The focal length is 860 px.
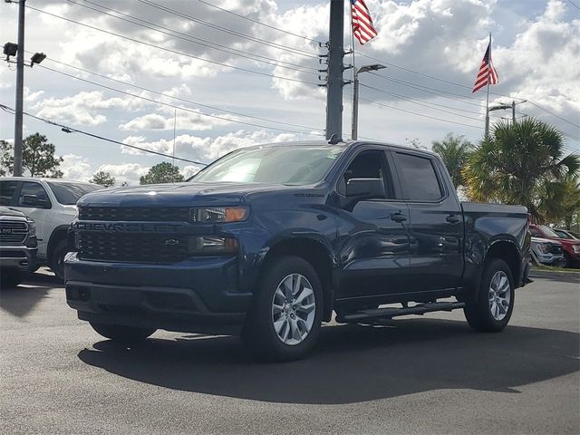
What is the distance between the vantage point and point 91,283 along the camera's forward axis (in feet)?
22.8

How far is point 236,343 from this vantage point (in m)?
7.98

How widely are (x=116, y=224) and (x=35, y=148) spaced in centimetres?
4708

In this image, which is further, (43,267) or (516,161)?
(516,161)

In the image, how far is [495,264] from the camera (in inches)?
379

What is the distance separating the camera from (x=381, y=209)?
8.02 metres

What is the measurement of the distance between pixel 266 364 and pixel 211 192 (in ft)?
4.71

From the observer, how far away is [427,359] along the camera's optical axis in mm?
7445

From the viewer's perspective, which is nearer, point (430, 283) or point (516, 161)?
point (430, 283)

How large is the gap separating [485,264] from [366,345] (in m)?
2.11

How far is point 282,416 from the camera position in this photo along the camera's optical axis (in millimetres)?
5102

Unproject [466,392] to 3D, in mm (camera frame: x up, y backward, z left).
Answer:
(-1224, -5980, -1230)

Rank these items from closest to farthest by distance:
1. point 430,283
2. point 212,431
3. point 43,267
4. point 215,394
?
point 212,431
point 215,394
point 430,283
point 43,267

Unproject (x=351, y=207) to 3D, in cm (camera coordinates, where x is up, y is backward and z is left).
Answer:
(9, -766, -55)

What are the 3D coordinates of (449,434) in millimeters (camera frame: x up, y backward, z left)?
(-1228, -4848, -905)

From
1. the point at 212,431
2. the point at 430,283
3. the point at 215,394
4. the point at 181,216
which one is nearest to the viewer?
the point at 212,431

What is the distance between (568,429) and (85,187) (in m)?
11.2

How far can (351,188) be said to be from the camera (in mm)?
7605

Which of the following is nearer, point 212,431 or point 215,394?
point 212,431

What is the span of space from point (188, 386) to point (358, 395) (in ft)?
3.80

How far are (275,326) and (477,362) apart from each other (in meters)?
1.86

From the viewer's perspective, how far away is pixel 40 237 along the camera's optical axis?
14.3m

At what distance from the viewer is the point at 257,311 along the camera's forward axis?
668 centimetres
